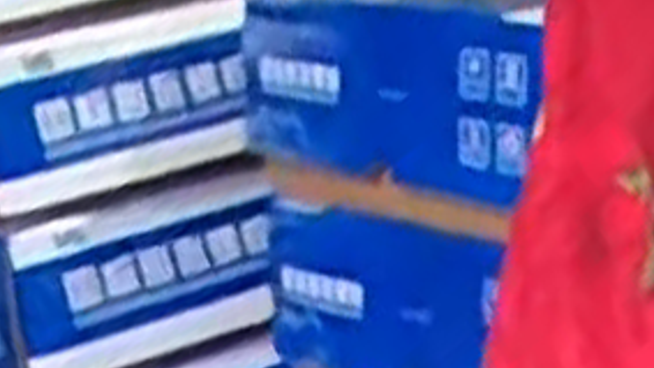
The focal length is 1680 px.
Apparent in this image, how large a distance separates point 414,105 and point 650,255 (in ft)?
2.386

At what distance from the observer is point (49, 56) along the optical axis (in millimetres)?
1083

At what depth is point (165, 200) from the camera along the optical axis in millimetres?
1162

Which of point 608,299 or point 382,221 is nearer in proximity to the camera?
point 608,299

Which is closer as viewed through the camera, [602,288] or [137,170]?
[602,288]

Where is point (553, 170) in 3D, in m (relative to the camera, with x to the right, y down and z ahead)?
(0.036, -0.002, 0.276)

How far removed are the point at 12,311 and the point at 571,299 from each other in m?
0.880

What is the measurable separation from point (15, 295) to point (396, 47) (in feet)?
0.996

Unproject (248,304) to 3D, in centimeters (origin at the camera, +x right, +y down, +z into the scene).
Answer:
(-5.7, 8.7, 121.2)

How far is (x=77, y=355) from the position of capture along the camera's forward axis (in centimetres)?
114.8

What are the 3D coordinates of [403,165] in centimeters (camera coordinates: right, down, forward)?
(4.6, -1.1, 101.8)

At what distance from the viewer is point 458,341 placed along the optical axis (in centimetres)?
102.7

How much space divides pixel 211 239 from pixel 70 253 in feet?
0.340

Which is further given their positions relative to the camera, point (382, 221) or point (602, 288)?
point (382, 221)

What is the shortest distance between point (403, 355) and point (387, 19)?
22.2cm

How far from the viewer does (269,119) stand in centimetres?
112.9

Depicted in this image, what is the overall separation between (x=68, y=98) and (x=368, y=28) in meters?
0.204

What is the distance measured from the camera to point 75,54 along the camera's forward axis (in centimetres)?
110.0

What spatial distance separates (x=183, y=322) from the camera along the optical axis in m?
1.187

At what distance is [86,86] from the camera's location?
1.106m

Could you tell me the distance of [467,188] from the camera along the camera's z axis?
1.001m
